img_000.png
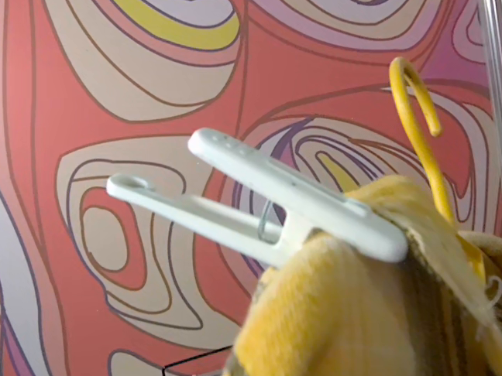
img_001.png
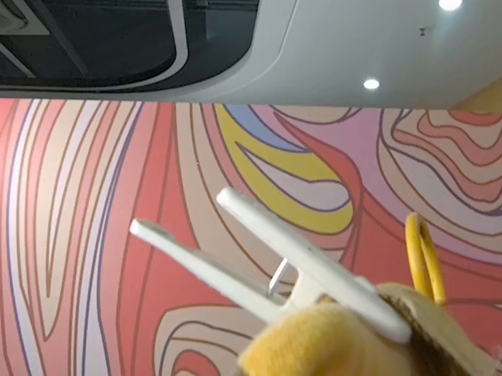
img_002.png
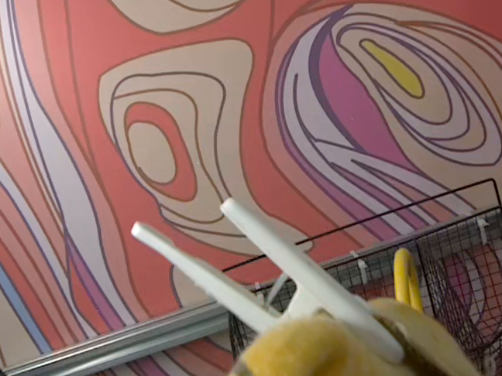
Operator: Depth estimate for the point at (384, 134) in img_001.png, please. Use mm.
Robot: 727 mm
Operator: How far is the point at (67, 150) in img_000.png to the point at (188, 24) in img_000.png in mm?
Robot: 212 mm
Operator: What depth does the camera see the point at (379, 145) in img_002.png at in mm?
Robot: 665 mm
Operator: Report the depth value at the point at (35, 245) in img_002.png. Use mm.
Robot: 664 mm
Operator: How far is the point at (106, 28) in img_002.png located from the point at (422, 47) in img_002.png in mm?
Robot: 402 mm
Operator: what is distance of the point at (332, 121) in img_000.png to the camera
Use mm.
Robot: 708 mm
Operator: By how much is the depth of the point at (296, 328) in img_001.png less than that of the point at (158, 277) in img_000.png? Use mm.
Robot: 602 mm
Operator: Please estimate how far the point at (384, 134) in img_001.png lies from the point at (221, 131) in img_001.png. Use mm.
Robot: 229 mm
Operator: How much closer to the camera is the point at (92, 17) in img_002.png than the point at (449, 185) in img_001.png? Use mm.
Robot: 97 mm
